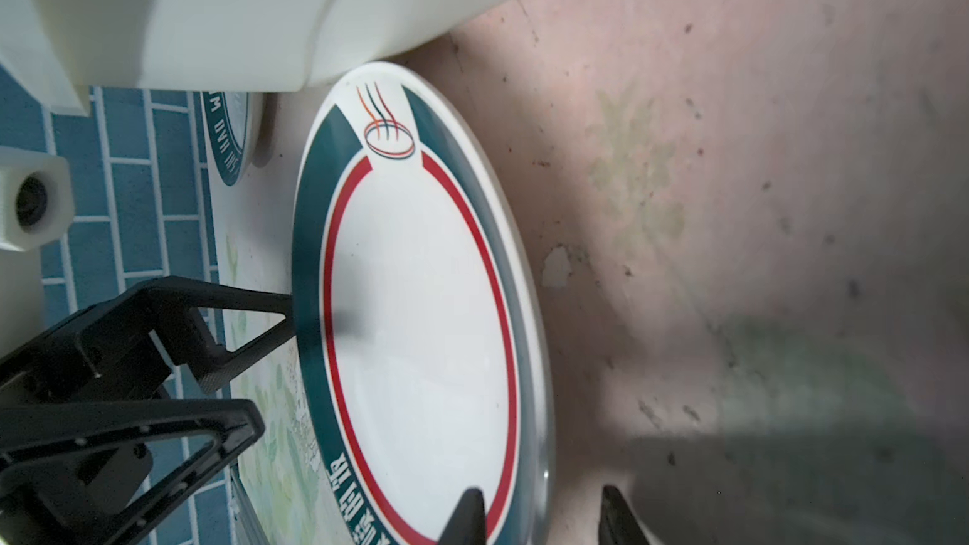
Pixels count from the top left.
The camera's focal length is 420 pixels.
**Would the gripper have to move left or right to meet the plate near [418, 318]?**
left

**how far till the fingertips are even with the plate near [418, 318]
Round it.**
roughly 0.06 metres

